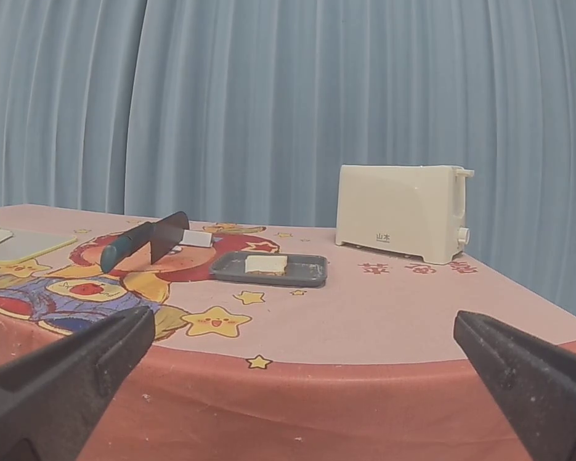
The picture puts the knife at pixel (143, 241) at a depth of 411 mm.
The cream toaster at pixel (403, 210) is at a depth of 521 mm.
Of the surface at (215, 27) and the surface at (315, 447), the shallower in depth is the surface at (315, 447).
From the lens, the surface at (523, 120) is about 1150 mm away.
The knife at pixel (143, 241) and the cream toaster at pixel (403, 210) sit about 400 mm from each other.
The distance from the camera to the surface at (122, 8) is 1185 mm.
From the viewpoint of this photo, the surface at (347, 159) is 1249 mm away.
